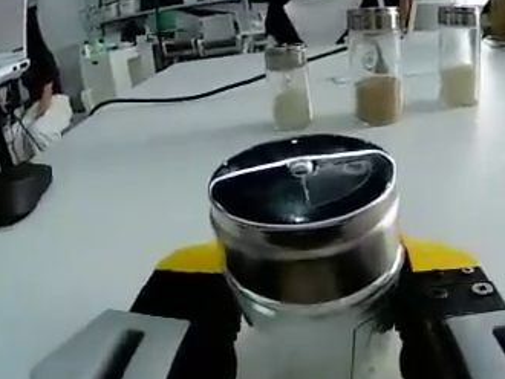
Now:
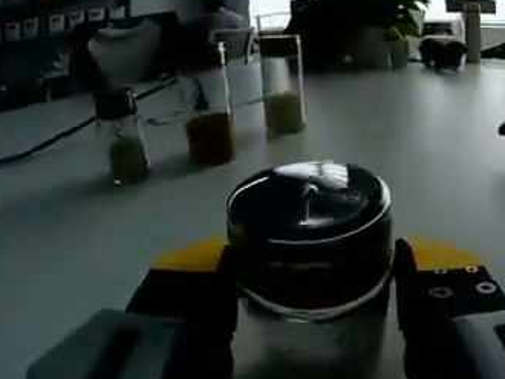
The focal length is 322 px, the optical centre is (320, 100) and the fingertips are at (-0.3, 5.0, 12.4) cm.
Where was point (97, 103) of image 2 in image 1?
[266, 58]
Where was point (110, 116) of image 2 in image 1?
[278, 71]
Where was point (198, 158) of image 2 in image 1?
[360, 116]
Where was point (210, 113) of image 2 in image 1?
[380, 76]
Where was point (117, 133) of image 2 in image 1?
[284, 86]
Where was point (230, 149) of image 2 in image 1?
[393, 112]
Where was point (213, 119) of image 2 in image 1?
[379, 82]
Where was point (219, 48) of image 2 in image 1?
[392, 12]
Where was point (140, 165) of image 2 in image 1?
[301, 116]
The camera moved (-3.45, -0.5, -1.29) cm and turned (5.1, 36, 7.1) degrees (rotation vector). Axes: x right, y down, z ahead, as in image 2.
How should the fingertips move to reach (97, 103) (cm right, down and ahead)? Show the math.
In image 1: (266, 58)
Lens distortion: too large to triangulate
Depth by eye ≈ 24.7 cm
Right of the camera ≈ -20.8 cm
Down from the camera ≈ 0.3 cm
From the fingertips = (right, down, depth) - fingertips = (-20.8, 0.3, 24.7) - (-0.3, 5.0, 12.4) = (-20.5, -4.7, 12.3) cm
Between the fingers? no
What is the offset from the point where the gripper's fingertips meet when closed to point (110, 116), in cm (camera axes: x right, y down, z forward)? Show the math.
In image 1: (278, 71)
Lens distortion: too large to triangulate
Depth by eye ≈ 25.0 cm
Right of the camera ≈ -19.2 cm
Down from the camera ≈ 1.5 cm
From the fingertips = (right, down, depth) - fingertips = (-19.2, 1.5, 25.0) - (-0.3, 5.0, 12.4) = (-18.9, -3.5, 12.6) cm
Between the fingers? no
